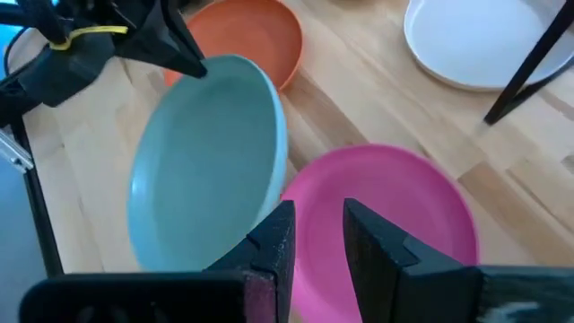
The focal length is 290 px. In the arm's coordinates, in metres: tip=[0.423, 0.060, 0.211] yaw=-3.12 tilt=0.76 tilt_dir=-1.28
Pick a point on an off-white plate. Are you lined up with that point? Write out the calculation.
Off-white plate: at (473, 37)
Going straight down, the gripper lands at: (352, 252)
Gap right in the image ≈ 0.168 m
Gap up in the image ≈ 0.255 m
Image right, in the arm's axes = (cos(yaw), sin(yaw)) = (cos(-3.12), sin(-3.12)) = (-1.000, -0.022)
Image up, in the arm's axes = (-sin(yaw), cos(yaw)) = (0.022, -1.000)
Move = gap right * image right + gap up * image up = 0.168 * (-1.000, -0.022) + 0.255 * (0.022, -1.000) = (-0.162, -0.259) m
Target = tip + move = (0.423, 0.060) + (-0.162, -0.259) = (0.261, -0.199) m
Length of the move = sqrt((-0.162)^2 + (-0.259)^2) = 0.305 m
Lined up (within 0.02 m)? 0.305 >= 0.02, so no
